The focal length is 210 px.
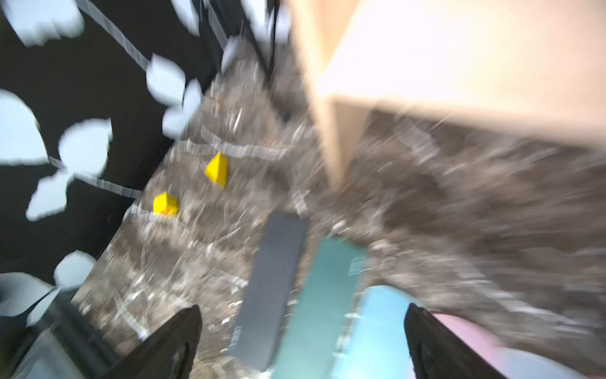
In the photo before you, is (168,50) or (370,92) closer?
(370,92)

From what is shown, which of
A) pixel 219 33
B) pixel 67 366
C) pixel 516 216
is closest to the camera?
pixel 516 216

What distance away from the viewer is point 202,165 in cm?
46.2

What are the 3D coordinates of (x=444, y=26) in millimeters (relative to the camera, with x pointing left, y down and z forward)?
(-113, -123, 166)

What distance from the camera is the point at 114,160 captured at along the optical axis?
1.416 feet

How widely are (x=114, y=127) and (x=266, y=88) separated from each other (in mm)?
316

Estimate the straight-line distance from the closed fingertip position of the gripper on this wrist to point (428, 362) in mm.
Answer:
51

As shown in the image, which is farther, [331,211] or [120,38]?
[120,38]

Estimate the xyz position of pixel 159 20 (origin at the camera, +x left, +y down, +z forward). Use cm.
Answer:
(27.7, -32.2, 41.9)

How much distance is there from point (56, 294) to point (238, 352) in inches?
16.38

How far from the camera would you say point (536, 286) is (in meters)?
0.260

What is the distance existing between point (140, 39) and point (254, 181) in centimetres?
33.1

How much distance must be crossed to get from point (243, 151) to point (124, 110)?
0.785 ft

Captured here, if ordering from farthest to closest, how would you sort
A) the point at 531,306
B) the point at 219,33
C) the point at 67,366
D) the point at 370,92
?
1. the point at 219,33
2. the point at 67,366
3. the point at 531,306
4. the point at 370,92

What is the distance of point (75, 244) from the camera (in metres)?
0.426

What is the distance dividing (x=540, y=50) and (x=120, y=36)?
0.564 metres

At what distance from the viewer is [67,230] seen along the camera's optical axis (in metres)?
0.410

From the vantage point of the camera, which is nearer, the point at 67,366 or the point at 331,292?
the point at 331,292

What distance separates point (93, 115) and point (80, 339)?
382 millimetres

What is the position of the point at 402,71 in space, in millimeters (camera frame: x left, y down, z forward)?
(-78, -87, 161)

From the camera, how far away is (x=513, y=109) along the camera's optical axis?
5.16 inches

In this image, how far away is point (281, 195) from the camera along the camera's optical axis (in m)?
0.389

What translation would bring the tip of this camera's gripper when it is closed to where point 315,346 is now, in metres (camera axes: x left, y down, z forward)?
(-0.021, 0.146, 0.200)

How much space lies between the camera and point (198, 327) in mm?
95

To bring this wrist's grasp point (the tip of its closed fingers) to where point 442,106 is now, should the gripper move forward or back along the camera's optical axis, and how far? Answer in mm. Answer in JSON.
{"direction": "forward", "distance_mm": 50}

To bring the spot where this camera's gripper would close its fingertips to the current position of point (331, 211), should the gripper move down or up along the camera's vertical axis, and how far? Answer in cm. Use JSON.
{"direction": "up", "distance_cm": 2.5}

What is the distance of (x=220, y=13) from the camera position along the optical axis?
517mm
